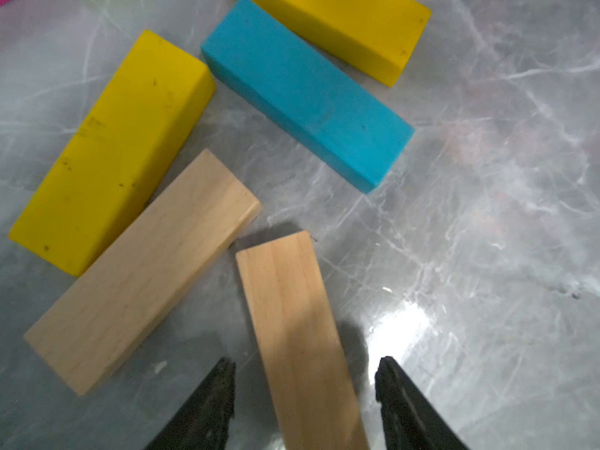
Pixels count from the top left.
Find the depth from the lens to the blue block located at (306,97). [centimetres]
The z-distance from the camera to the blue block located at (306,97) is 10.2 cm.
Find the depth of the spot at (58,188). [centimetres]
The z-distance from the camera to the spot at (58,188) is 10.0 cm.
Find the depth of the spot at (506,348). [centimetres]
The z-distance from the camera to the spot at (506,348) is 10.8 cm.
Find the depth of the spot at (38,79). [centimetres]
The z-distance from the camera to the spot at (38,79) is 11.6 cm.
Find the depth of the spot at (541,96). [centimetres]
The z-distance from the camera to the spot at (541,96) is 12.1 cm.
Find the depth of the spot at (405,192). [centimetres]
The z-distance from the camera to the spot at (405,192) is 11.4 cm.
